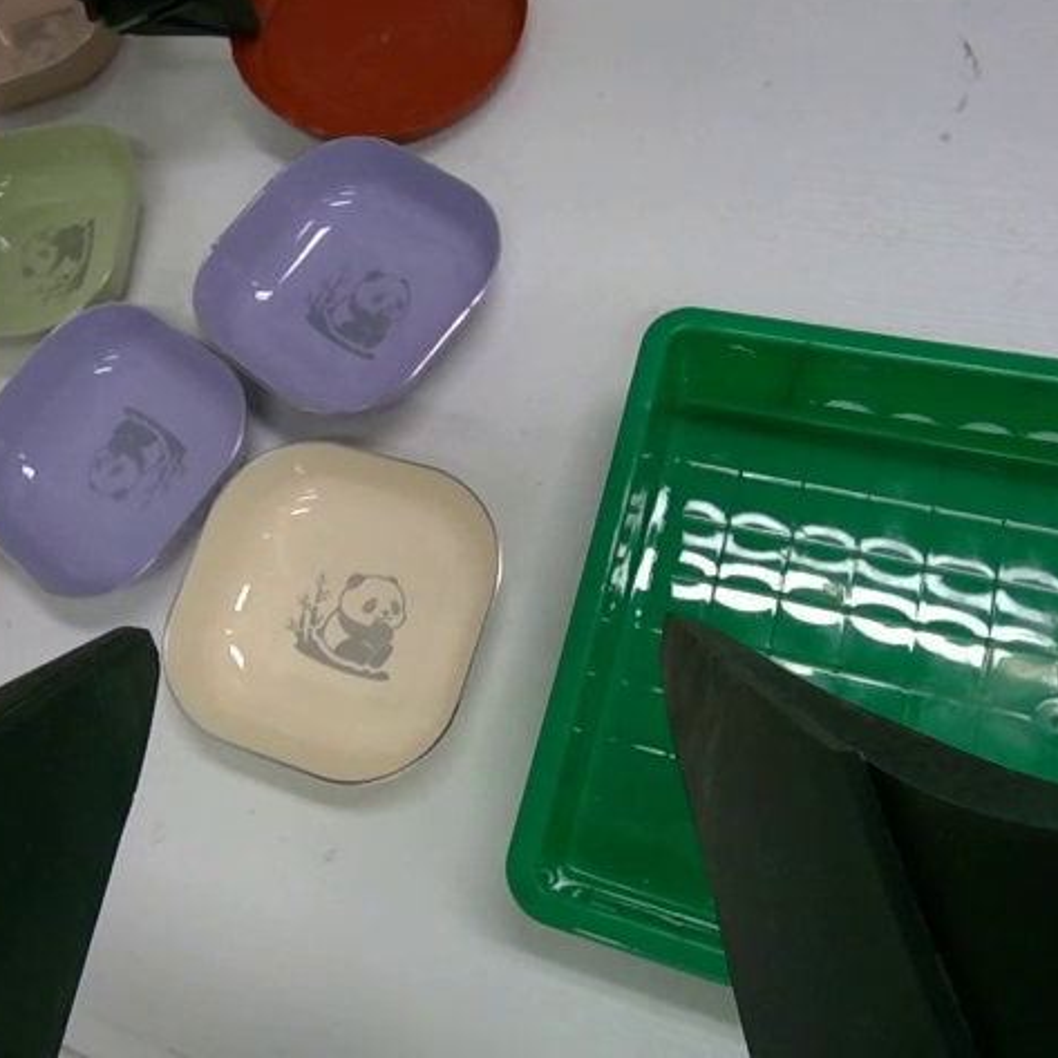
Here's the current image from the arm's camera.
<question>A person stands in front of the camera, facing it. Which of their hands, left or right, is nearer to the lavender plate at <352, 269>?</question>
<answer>right</answer>
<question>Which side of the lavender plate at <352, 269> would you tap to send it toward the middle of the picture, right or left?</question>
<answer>left</answer>
